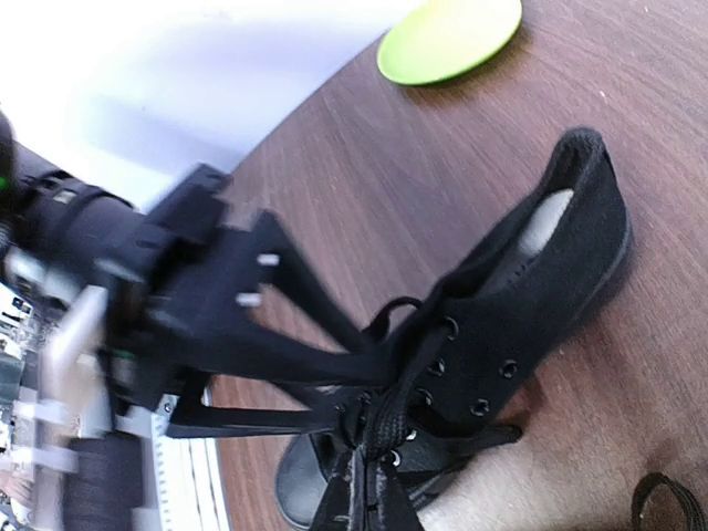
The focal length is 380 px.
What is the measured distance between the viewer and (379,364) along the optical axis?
143 mm

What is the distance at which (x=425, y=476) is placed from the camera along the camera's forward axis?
5.79 inches

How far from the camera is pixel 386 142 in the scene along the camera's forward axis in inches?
12.14

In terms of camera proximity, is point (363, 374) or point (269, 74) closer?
point (363, 374)

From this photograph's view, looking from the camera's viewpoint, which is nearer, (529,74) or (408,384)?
(408,384)

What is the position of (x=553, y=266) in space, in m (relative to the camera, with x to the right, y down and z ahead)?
(0.074, 0.001, 0.131)

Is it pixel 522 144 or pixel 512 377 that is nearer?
pixel 512 377

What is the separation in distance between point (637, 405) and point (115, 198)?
24.4cm

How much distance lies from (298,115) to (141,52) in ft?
0.746

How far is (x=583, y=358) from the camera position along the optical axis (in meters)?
0.159

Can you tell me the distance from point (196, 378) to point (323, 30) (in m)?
0.446

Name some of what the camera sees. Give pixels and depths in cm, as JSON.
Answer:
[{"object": "green plate", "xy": [448, 38], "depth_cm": 30.7}]

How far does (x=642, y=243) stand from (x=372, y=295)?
6.84 inches

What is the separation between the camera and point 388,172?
0.961ft

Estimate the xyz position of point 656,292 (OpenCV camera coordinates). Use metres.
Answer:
(0.148, 0.015, 0.146)

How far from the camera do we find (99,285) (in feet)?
0.345

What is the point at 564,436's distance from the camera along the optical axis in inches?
5.91

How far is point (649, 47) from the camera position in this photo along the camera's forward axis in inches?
7.16
